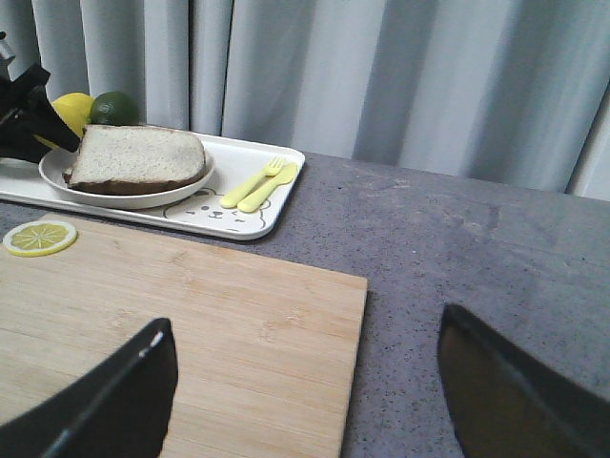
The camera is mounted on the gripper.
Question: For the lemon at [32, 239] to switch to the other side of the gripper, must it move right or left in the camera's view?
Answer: right

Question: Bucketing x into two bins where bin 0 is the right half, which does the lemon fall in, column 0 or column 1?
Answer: column 1

